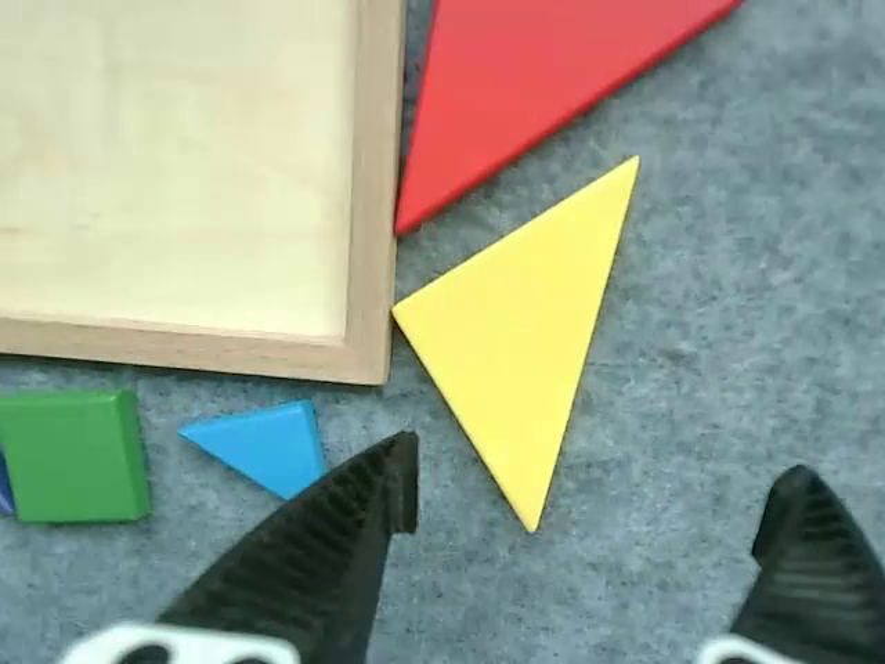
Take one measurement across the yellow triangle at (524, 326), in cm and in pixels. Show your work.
True size ~ 4.5 cm
Endpoints: (409, 294), (589, 345)
Apparent size = sqrt((589 - 409)**2 + (345 - 294)**2) = 187 px
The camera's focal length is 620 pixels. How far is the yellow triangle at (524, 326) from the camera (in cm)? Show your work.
Depth = focal length * true size / apparent size = 620 * 4.5 / 187 = 14.9 cm
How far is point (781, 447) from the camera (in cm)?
16.1
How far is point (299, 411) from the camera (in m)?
0.158
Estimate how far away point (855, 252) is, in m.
0.151
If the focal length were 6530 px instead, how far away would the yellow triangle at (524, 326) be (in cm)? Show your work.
Depth = focal length * true size / apparent size = 6530 * 4.5 / 187 = 157.1 cm
